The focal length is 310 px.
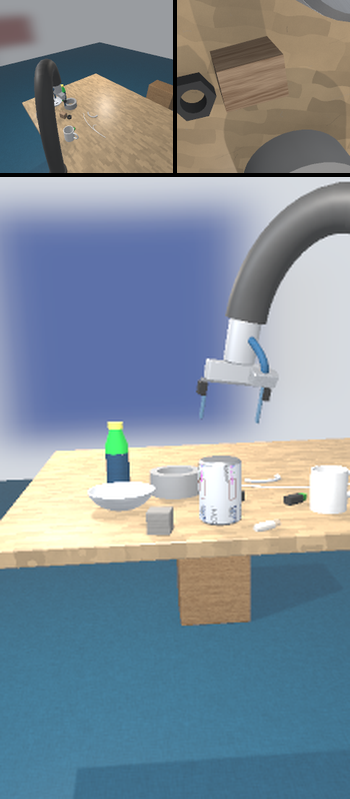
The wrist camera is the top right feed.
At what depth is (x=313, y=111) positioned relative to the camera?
0.960 feet

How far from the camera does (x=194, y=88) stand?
0.23 metres

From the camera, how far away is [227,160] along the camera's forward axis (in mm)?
293

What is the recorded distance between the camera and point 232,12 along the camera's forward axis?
234 millimetres

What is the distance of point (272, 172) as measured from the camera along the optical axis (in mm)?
263

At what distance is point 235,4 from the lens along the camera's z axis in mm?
232

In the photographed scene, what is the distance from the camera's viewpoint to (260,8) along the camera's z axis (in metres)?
0.24

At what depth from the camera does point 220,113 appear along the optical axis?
26.9 centimetres
